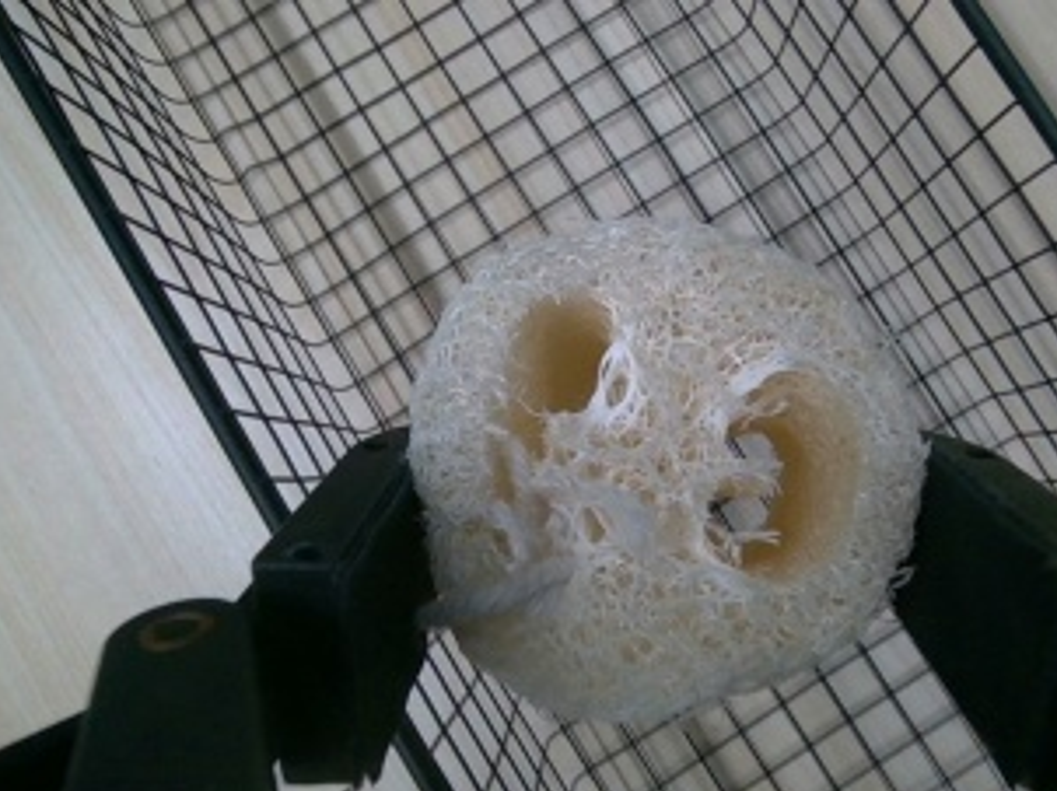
Before I do anything, I need to know how wide the pale round loofah sponge is. Answer in cm. 5.4
Need the farther of the pale round loofah sponge and the basket from the camera. basket
In the actual world, the basket seen at (309, 145) is how far from the pale round loofah sponge seen at (670, 449), in cm? 17.7
